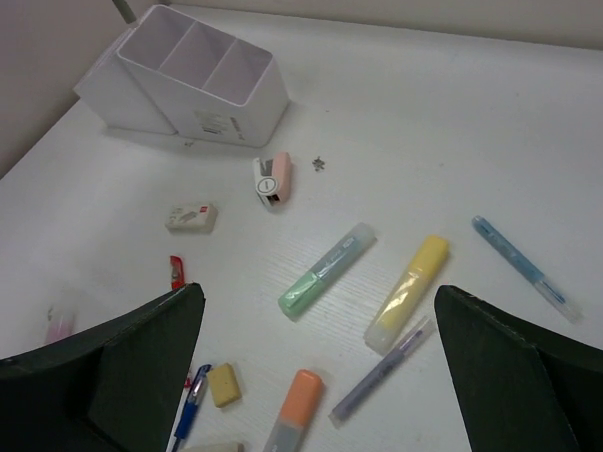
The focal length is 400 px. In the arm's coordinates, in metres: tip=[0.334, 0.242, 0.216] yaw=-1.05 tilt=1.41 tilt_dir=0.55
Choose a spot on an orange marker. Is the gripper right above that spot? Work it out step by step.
Orange marker: pixel (305, 390)
Going straight down, the gripper lands at: (378, 395)
Error right in the picture ~ -0.059 m
Error up in the picture ~ 0.004 m
Picture right, in the arm's axes = (cos(yaw), sin(yaw)) = (cos(-1.05), sin(-1.05)) = (0.498, -0.867)
Picture up, in the arm's axes = (-sin(yaw), cos(yaw)) = (0.867, 0.498)
Move = error right * picture right + error up * picture up = -0.059 * (0.498, -0.867) + 0.004 * (0.867, 0.498) = (-0.026, 0.053) m
Target = tip + move = (0.334, 0.242) + (-0.026, 0.053) = (0.308, 0.295) m
Distance to move = sqrt((-0.026)**2 + 0.053**2) = 0.059 m
Lined up (within 0.02 m)? 0.059 >= 0.02, so no
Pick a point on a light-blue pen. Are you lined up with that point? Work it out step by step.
Light-blue pen: pixel (541, 282)
Going straight down, the gripper lands at: (378, 395)
Error right in the picture ~ 0.147 m
Error up in the picture ~ 0.084 m
Picture right, in the arm's axes = (cos(yaw), sin(yaw)) = (cos(-1.05), sin(-1.05)) = (0.498, -0.867)
Picture up, in the arm's axes = (-sin(yaw), cos(yaw)) = (0.867, 0.498)
Move = error right * picture right + error up * picture up = 0.147 * (0.498, -0.867) + 0.084 * (0.867, 0.498) = (0.146, -0.086) m
Target = tip + move = (0.334, 0.242) + (0.146, -0.086) = (0.480, 0.156) m
Distance to move = sqrt(0.146**2 + (-0.086)**2) = 0.169 m
Lined up (within 0.02 m)? 0.169 >= 0.02, so no
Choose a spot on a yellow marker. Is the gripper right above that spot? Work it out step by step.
Yellow marker: pixel (410, 289)
Going straight down, the gripper lands at: (378, 395)
Error right in the picture ~ 0.037 m
Error up in the picture ~ 0.086 m
Picture right, in the arm's axes = (cos(yaw), sin(yaw)) = (cos(-1.05), sin(-1.05)) = (0.498, -0.867)
Picture up, in the arm's axes = (-sin(yaw), cos(yaw)) = (0.867, 0.498)
Move = error right * picture right + error up * picture up = 0.037 * (0.498, -0.867) + 0.086 * (0.867, 0.498) = (0.093, 0.011) m
Target = tip + move = (0.334, 0.242) + (0.093, 0.011) = (0.427, 0.253) m
Distance to move = sqrt(0.093**2 + 0.011**2) = 0.094 m
Lined up (within 0.02 m)? 0.094 >= 0.02, so no
